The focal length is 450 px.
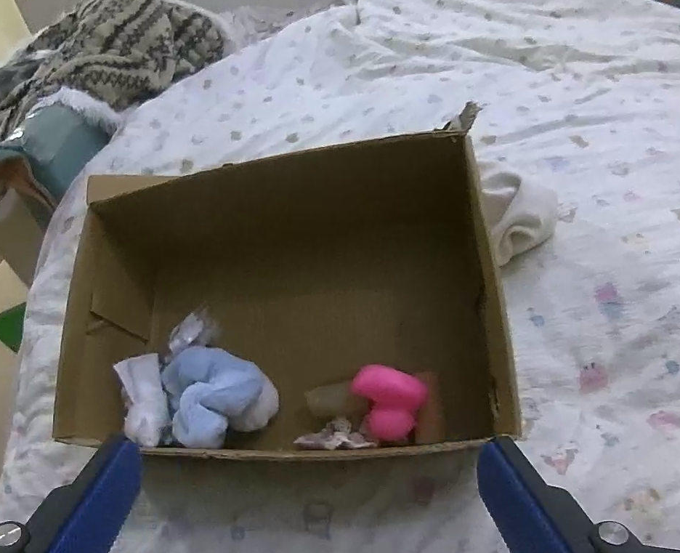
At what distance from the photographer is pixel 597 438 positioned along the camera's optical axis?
0.256 metres

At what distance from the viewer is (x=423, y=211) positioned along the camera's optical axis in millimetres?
343

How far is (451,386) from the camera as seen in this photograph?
30.0 centimetres

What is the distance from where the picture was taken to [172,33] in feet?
2.964

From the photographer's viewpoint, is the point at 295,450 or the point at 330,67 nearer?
the point at 295,450

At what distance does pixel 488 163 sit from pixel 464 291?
0.140m

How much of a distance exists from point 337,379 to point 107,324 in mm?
185

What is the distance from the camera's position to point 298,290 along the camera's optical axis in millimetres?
358

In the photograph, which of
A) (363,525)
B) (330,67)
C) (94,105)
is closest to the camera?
(363,525)

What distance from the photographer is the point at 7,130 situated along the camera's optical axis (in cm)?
67.8

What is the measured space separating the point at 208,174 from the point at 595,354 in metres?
0.312

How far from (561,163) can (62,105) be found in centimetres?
74.1

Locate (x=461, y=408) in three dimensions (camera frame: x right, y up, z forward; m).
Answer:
(0.085, -0.089, 0.291)

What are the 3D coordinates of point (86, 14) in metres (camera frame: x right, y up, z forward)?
(-0.619, 0.685, 0.858)

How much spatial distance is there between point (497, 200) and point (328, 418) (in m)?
0.225

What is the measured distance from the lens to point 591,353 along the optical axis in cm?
30.1

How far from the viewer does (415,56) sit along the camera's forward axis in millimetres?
815

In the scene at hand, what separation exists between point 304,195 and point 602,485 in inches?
11.08

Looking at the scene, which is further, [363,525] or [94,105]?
[94,105]

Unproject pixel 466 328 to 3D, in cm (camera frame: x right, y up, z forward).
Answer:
(9.3, -3.7, 31.8)

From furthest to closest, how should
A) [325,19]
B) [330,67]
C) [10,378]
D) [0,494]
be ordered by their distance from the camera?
[10,378] > [325,19] > [330,67] > [0,494]

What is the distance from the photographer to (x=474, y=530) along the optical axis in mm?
222
